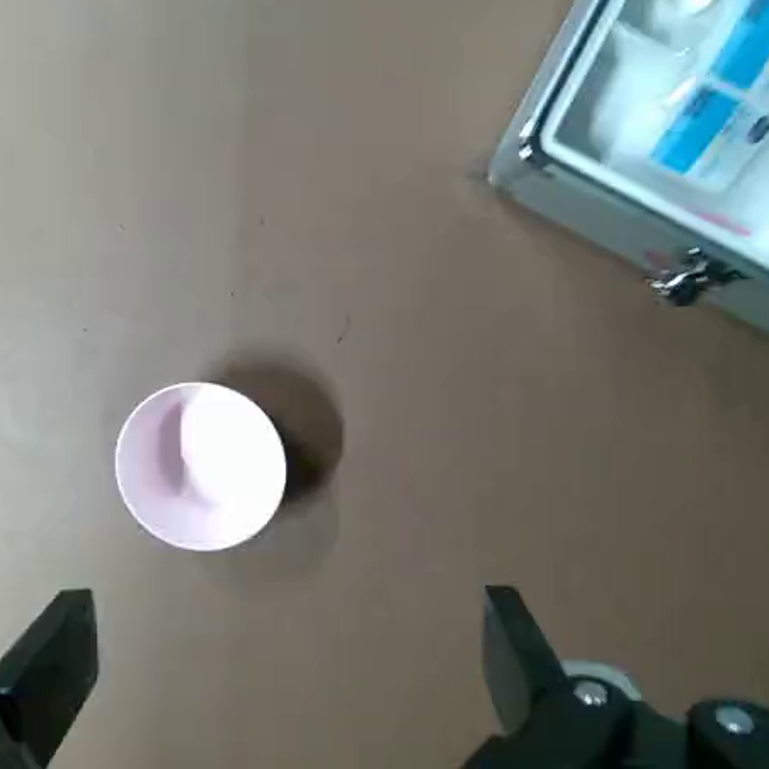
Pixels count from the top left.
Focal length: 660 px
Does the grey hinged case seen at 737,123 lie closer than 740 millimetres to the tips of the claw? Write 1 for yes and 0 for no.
1
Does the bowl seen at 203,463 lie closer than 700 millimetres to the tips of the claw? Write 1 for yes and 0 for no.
1
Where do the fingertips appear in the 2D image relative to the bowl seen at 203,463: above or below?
below
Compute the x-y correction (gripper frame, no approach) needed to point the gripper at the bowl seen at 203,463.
left by 88 millimetres / down by 60 millimetres
